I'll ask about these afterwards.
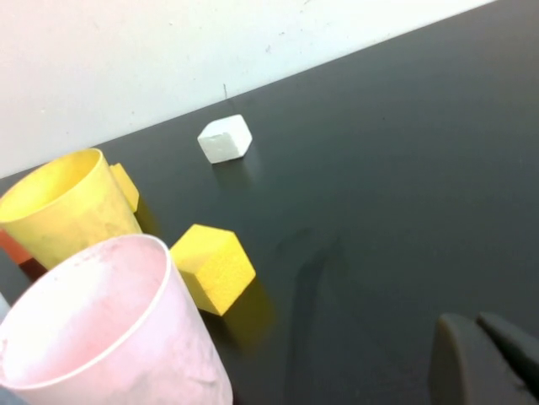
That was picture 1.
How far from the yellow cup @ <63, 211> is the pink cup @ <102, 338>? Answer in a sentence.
The actual distance between the pink cup @ <102, 338> and the yellow cup @ <63, 211> is close to 10.1 cm.
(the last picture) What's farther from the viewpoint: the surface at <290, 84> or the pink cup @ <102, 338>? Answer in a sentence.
Comparing the pink cup @ <102, 338> and the surface at <290, 84>, the more distant object is the surface at <290, 84>.
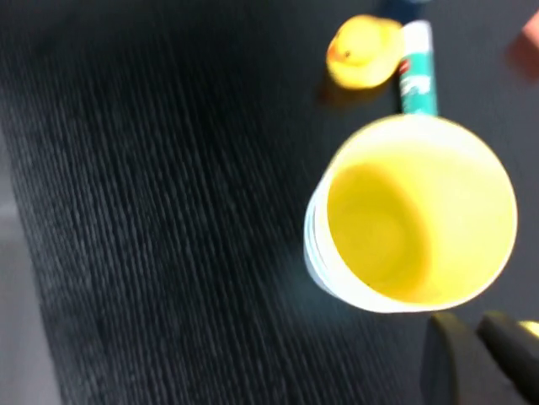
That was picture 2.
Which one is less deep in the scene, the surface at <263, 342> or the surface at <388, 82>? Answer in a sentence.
Checking the surface at <263, 342> against the surface at <388, 82>, the one with less depth is the surface at <263, 342>.
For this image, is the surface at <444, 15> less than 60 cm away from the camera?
Yes.
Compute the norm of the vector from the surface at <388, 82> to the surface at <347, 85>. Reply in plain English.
Straight-line distance, the surface at <388, 82> to the surface at <347, 85>: 3.1 cm.
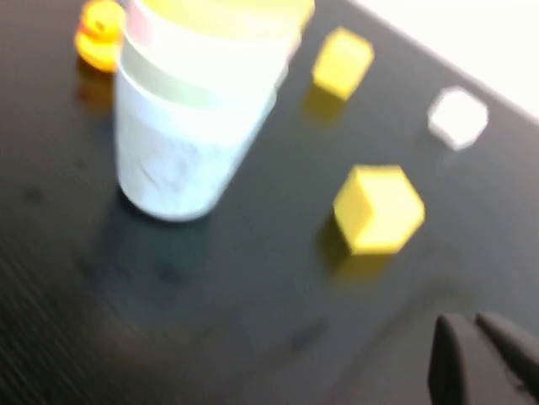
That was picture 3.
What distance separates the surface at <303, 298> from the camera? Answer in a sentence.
The z-distance from the camera to the surface at <303, 298> is 24.9 cm.
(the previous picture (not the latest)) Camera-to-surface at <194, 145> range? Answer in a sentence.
From the lens, the surface at <194, 145> is about 34.5 cm away.
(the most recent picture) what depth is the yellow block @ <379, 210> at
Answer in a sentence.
The yellow block @ <379, 210> lies at roughly 26.4 cm from the camera.
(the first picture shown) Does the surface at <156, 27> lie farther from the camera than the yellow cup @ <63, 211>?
Yes.
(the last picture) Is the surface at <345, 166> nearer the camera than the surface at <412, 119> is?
Yes.
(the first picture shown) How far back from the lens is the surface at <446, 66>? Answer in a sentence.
The image puts the surface at <446, 66> at a depth of 39.9 cm.
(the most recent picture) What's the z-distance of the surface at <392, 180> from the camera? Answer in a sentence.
The camera sees the surface at <392, 180> at a depth of 28.4 cm.
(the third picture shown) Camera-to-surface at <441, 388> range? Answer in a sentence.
The camera is separated from the surface at <441, 388> by 10.7 cm.
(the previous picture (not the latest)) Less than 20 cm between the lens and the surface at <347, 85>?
No.
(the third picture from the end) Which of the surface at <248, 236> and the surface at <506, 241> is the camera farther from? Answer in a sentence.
When the surface at <248, 236> and the surface at <506, 241> are compared by camera distance, the farther is the surface at <248, 236>.
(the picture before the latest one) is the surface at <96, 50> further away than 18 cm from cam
Yes.
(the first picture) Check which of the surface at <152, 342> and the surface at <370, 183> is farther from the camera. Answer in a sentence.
Between the surface at <152, 342> and the surface at <370, 183>, the one lying at greater depth is the surface at <370, 183>.
